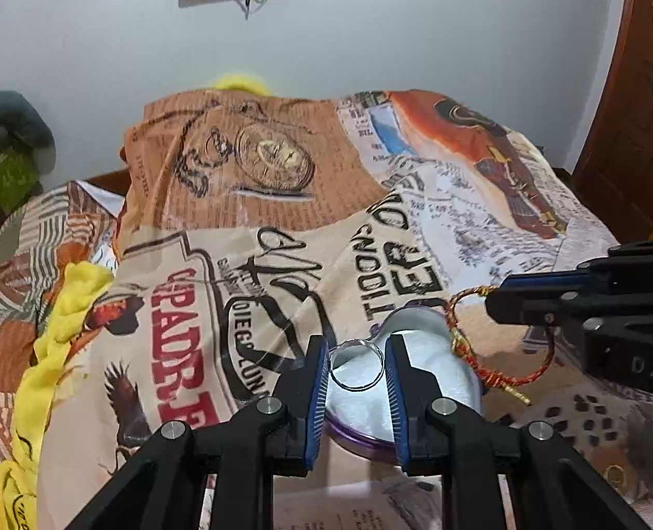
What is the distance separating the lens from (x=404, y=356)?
0.103 metres

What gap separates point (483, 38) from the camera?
1054 millimetres

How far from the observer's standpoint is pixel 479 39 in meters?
1.059

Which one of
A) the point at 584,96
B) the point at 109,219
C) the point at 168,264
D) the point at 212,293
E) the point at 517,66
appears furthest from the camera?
the point at 584,96

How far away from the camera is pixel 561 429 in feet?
0.409

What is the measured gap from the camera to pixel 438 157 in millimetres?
503

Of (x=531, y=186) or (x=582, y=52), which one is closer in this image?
(x=531, y=186)

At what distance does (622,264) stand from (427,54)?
54.54 inches

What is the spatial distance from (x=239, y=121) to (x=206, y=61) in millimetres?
837

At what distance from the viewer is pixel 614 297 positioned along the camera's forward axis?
0.263 ft

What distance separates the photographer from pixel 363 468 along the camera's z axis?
0.523 feet

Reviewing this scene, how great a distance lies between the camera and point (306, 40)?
100.9 centimetres

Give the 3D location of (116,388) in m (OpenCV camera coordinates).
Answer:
(-0.141, 0.081, 0.166)

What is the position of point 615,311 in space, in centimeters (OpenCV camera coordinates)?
(10.0, 1.7, 7.6)

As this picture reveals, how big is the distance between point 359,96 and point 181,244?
0.548 m

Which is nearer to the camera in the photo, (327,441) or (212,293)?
(327,441)

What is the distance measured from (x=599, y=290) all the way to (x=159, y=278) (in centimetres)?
39.4

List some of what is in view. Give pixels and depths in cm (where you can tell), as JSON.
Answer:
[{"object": "heart-shaped tin", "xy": [454, 372], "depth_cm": 17.5}, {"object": "thin silver ring", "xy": [355, 364]}, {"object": "printed bedspread", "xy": [233, 294], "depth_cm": 23.9}]
